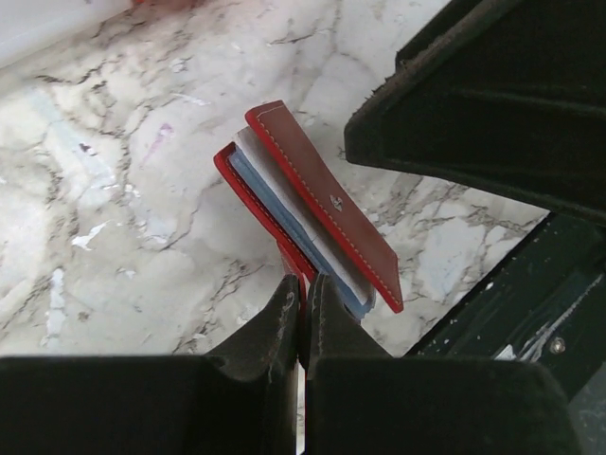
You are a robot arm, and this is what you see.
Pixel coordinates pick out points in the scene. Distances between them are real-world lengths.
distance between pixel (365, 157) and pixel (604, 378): 31.6 centimeters
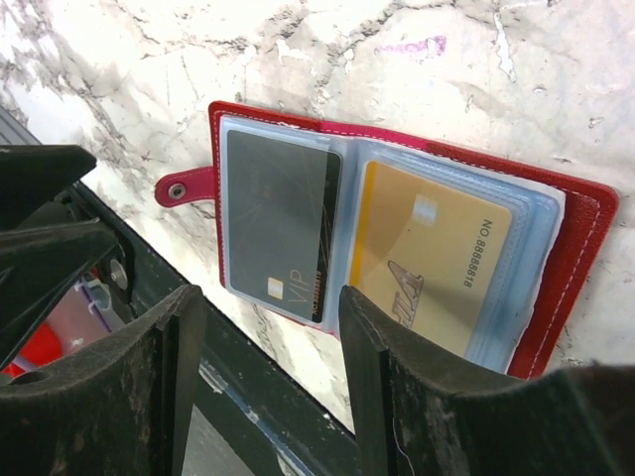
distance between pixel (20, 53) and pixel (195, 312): 42.0 centimeters
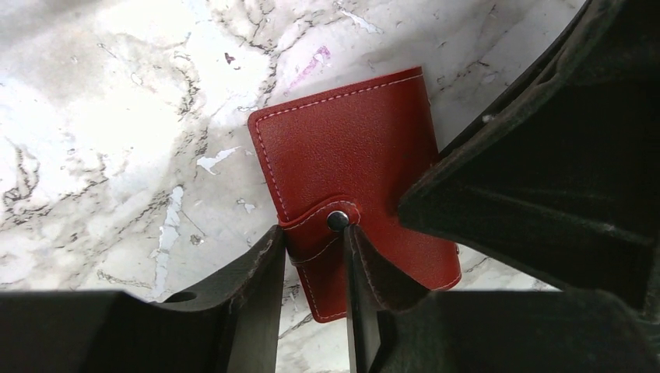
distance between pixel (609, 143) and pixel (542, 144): 1.4 centimeters
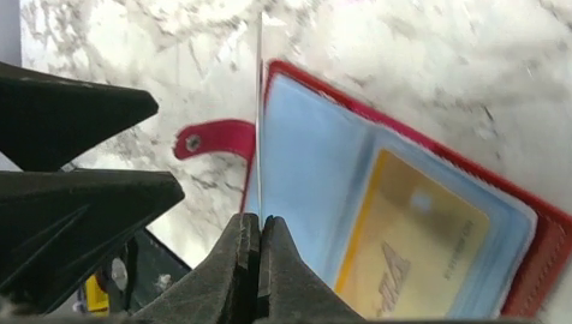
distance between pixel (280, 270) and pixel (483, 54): 12.2 centimeters
